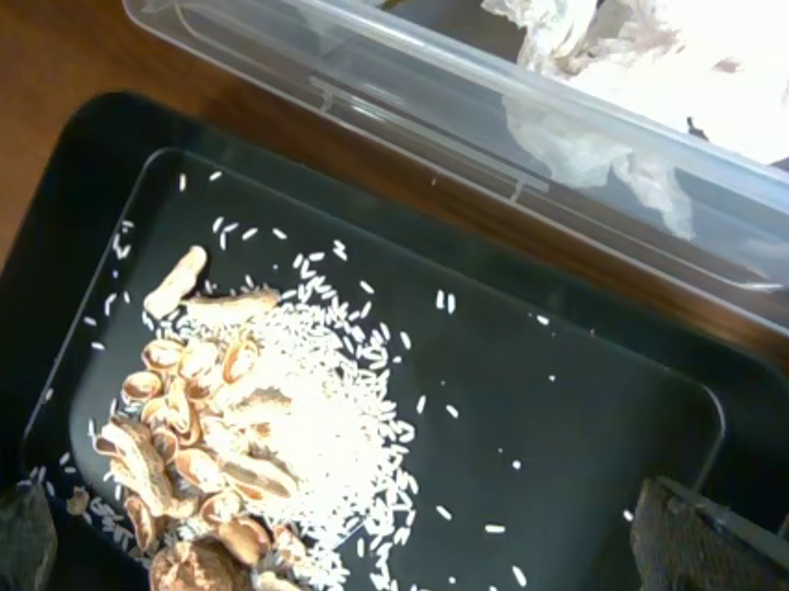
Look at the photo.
Projected onto the approach axis, the distance from the fingertips to the white tissue seen at 767,50 comes to 12.1cm.
The sideways correction needed to align the end effector with the shallow black tray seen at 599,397 is 8.6cm right.
The forward offset of the shallow black tray from the gripper's fingertips along the tool axis is 9.8cm.
The white tissue seen at 767,50 is positioned to the gripper's right.
